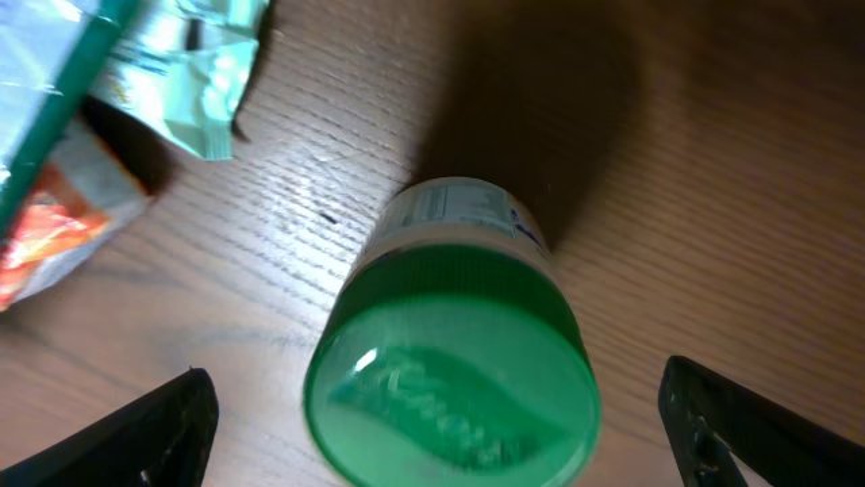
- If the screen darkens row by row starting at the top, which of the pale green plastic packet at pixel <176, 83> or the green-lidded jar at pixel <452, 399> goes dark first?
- the pale green plastic packet
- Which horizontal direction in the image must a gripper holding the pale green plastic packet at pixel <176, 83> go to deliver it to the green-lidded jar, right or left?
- right
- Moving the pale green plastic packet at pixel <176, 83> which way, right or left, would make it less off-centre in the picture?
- right
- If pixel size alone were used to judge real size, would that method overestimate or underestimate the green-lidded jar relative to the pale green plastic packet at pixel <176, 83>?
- overestimate
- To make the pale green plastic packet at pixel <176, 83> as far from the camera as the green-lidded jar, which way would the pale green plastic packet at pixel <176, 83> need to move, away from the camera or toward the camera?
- toward the camera
